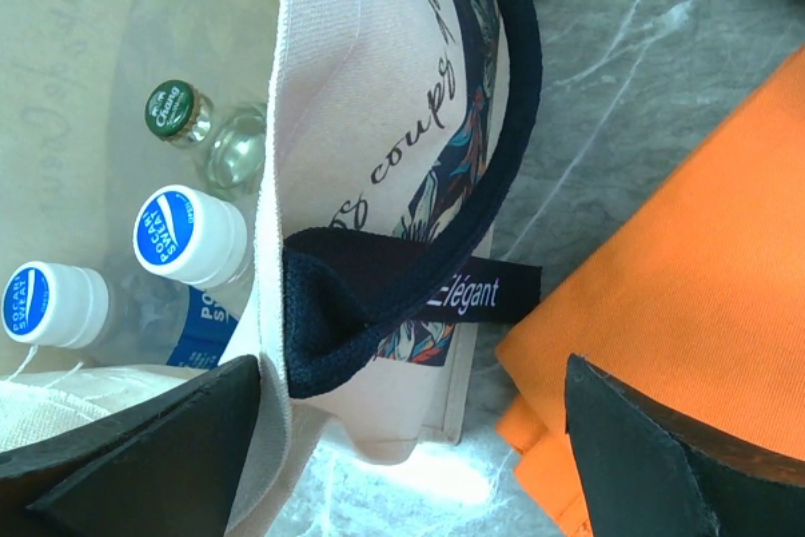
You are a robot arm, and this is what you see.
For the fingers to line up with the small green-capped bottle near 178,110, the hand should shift 106 millimetres left.
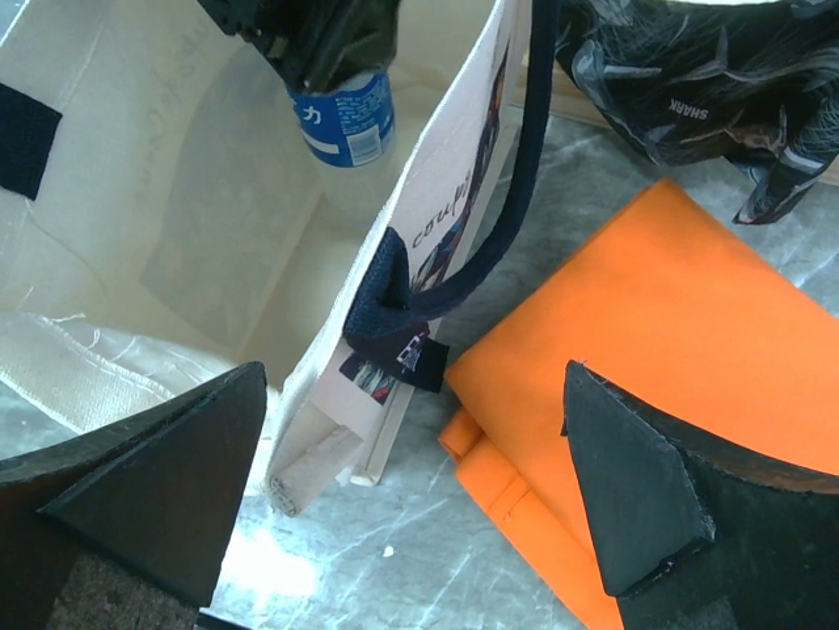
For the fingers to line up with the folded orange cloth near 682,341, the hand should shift 186 millimetres right.
